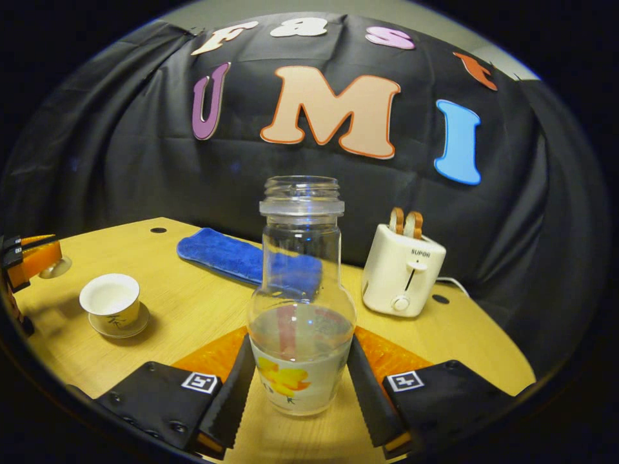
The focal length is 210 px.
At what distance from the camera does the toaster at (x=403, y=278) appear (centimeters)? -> 31.6 centimeters
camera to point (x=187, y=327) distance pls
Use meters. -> 0.212 meters
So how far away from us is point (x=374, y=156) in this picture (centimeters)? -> 48.4 centimeters
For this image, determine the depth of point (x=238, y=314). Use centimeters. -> 27.1 centimeters
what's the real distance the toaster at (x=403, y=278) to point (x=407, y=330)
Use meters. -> 0.110 meters
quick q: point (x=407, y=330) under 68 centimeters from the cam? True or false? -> true
